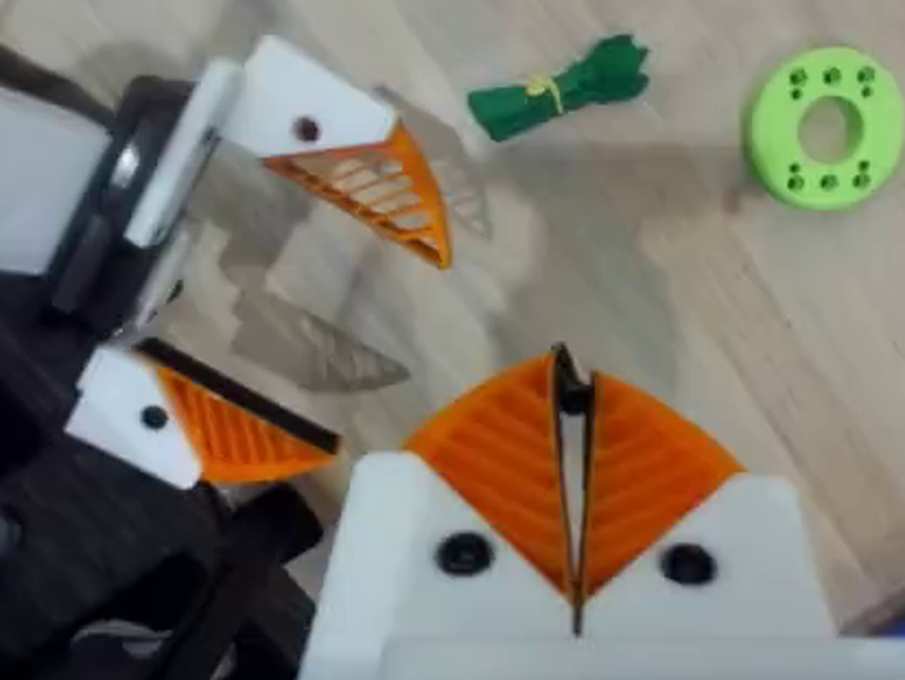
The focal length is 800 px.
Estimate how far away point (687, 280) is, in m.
0.485
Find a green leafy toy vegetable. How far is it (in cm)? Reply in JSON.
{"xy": [560, 86], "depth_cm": 43.5}
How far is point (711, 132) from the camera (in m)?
0.465
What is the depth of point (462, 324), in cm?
48.7
